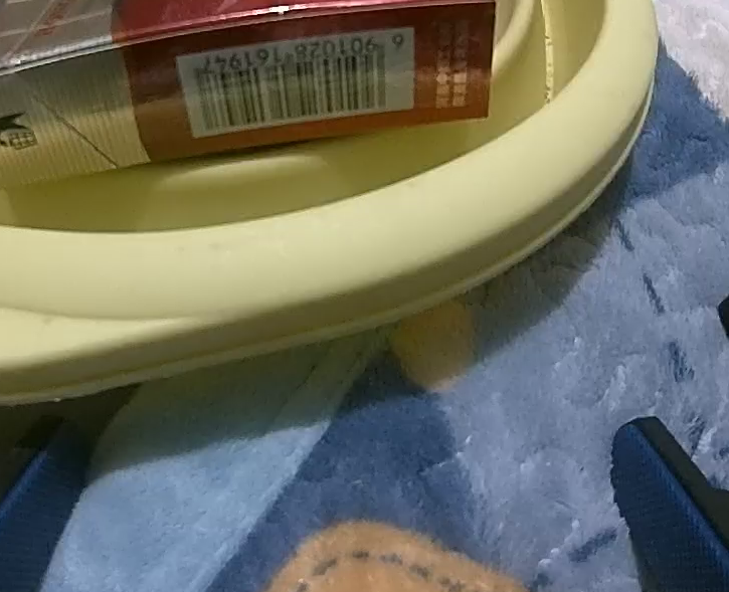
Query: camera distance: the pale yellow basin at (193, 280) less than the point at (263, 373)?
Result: yep
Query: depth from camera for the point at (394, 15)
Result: 9.4cm
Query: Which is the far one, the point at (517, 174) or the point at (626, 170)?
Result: the point at (626, 170)
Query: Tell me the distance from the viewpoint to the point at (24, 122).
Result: 9.4cm
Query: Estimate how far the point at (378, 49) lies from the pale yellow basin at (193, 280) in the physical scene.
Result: 4.9cm
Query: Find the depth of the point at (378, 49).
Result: 9.8cm
